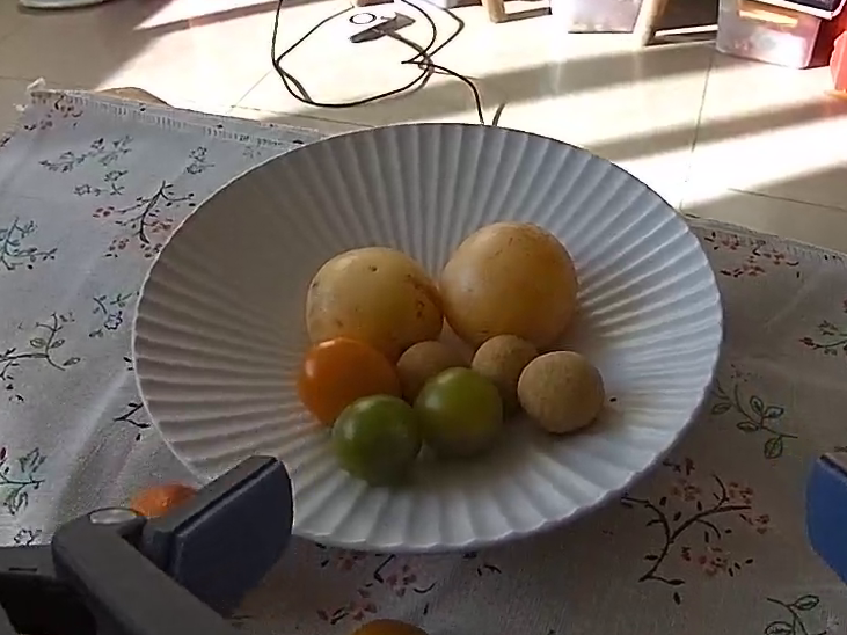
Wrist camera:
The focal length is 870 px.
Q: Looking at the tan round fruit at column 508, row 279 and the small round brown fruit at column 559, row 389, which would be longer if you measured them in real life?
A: tan round fruit
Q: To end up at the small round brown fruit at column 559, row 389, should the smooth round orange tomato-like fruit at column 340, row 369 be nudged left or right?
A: right
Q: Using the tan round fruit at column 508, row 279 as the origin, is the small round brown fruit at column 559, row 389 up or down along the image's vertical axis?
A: down
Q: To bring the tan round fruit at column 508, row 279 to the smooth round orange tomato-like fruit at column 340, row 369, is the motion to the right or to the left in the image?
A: left
